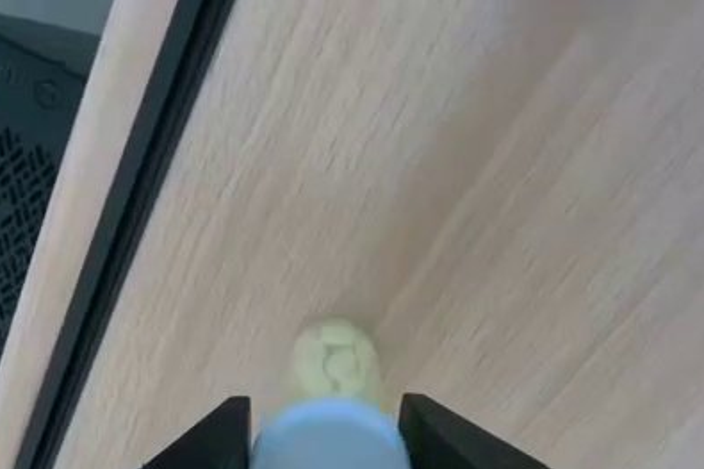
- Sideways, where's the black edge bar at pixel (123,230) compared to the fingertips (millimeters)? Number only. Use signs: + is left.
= 48
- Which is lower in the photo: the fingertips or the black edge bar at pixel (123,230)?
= the fingertips
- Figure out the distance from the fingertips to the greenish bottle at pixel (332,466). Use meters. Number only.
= 0.018
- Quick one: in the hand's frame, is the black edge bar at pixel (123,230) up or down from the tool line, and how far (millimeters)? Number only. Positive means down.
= -26
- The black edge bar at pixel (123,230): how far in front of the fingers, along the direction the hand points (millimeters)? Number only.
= 50
